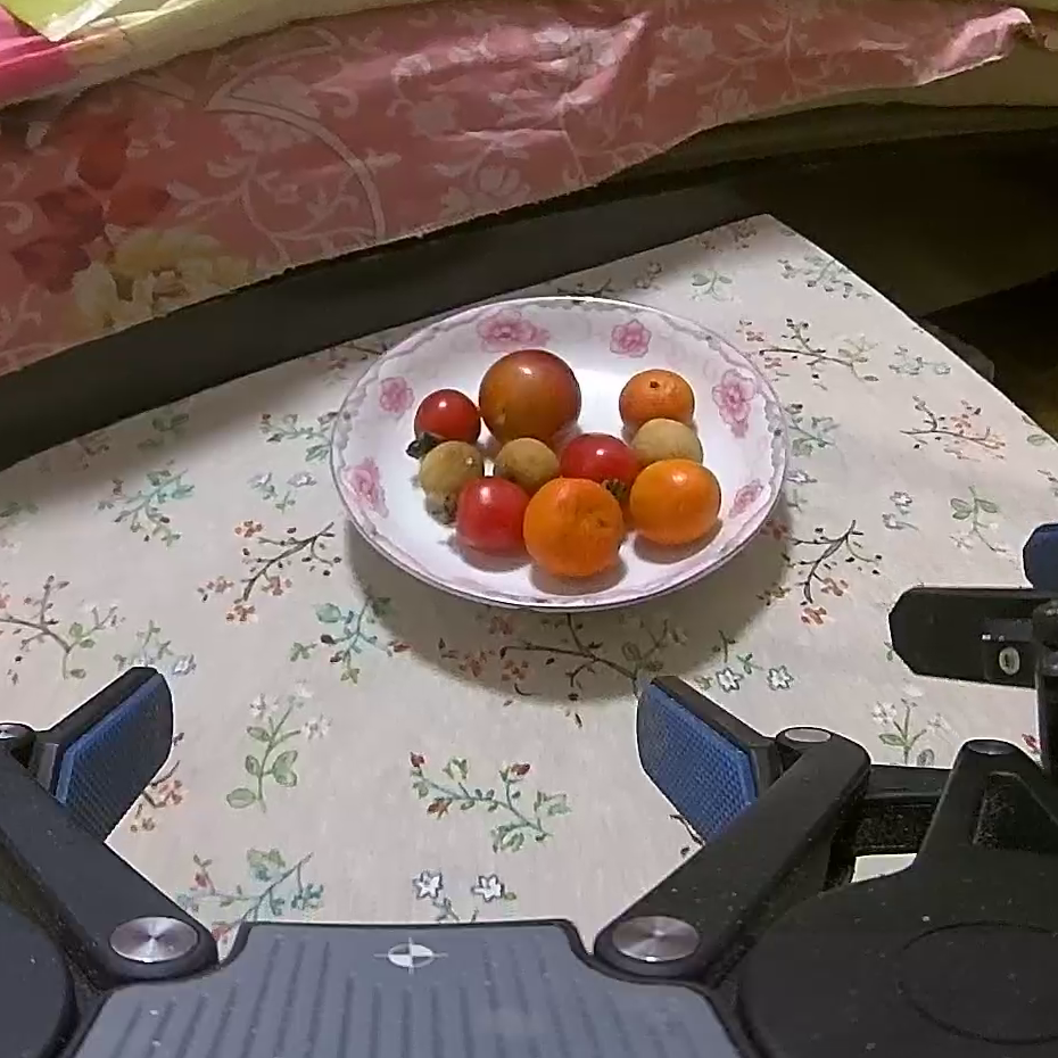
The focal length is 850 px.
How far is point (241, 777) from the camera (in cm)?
26.7
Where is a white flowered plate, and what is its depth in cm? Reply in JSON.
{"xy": [611, 340], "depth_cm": 37.5}
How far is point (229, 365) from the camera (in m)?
0.41
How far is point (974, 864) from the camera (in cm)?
6.2
